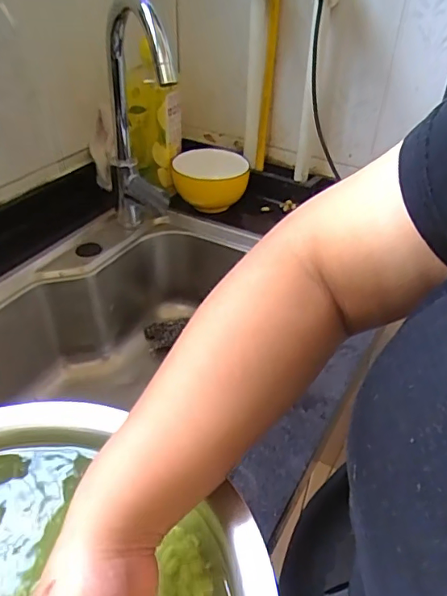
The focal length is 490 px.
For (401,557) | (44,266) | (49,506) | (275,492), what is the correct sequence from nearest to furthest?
(401,557) < (49,506) < (275,492) < (44,266)

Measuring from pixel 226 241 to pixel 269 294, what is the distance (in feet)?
1.853

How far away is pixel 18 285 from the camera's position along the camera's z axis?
2.370ft

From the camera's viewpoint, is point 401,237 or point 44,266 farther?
point 44,266

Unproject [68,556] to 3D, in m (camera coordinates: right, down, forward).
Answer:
(-0.076, 0.128, 0.238)

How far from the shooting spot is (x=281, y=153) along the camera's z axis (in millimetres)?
965

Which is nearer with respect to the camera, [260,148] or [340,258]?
[340,258]

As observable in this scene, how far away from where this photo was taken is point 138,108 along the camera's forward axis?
2.804 ft

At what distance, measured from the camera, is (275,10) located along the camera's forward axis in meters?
0.791

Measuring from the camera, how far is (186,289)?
3.207 ft

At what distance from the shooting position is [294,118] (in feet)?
3.035

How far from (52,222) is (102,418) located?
0.586m

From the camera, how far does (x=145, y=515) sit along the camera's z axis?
9.94 inches

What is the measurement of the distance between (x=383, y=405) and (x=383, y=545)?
5.6 cm

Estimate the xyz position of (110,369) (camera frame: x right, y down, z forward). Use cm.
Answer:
(-19.0, 12.2, 83.2)

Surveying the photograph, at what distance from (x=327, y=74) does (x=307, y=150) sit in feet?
0.471

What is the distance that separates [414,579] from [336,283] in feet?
0.570

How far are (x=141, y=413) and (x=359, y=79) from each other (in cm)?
71.2

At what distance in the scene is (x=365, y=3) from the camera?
75.7 cm

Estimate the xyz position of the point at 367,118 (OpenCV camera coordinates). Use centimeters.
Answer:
(24.4, -30.0, 84.9)

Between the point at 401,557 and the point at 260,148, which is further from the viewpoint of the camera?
the point at 260,148

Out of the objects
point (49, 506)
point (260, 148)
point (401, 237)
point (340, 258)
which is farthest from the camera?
point (260, 148)

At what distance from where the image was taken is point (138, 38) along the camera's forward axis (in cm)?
76.1
